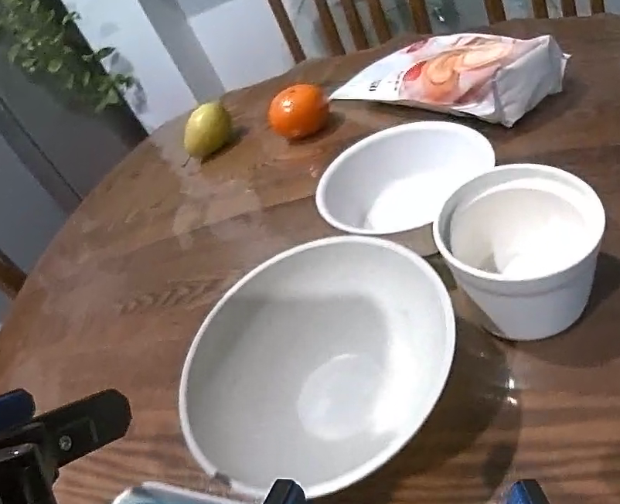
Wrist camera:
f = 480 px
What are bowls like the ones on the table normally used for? They are normally used for holding, mixing or serving food.
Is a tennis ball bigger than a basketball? No, a tennis ball is much smaller than a basketball.
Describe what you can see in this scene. A brown wooden table holds two white bowls and a deep white cup-like container, all of which look empty. Behind them are a yellow-green fruit, an orange fruit and a mostly white printed bag. Chair backs and a leafy plant are visible in the background.
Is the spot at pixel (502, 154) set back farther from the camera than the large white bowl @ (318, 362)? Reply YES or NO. YES
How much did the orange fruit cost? Can't tell from the photo.
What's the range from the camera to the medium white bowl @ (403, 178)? roughly 34.8 centimetres
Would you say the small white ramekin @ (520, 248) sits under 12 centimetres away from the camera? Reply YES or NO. NO
